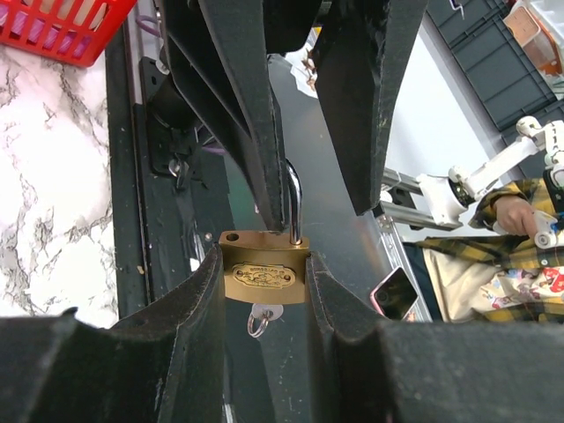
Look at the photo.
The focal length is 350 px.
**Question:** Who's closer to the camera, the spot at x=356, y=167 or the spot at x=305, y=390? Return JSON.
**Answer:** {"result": "spot at x=356, y=167"}

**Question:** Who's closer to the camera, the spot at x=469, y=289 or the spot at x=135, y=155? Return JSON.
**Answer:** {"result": "spot at x=135, y=155"}

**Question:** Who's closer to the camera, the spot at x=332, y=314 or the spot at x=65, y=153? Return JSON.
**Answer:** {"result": "spot at x=332, y=314"}

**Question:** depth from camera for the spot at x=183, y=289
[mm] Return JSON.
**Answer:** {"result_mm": 100}

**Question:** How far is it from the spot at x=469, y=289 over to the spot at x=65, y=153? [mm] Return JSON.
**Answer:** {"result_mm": 862}

